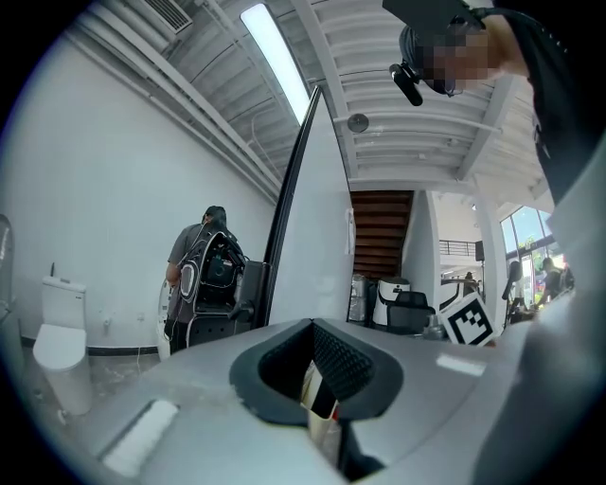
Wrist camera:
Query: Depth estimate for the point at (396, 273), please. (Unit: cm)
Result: 307.6cm
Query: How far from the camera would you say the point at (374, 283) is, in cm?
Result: 293.9cm
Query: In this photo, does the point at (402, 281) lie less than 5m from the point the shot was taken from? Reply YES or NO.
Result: YES
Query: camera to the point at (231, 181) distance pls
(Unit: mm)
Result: 2012mm
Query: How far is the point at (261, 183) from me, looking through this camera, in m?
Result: 2.353m
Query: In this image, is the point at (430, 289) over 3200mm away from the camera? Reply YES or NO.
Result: NO
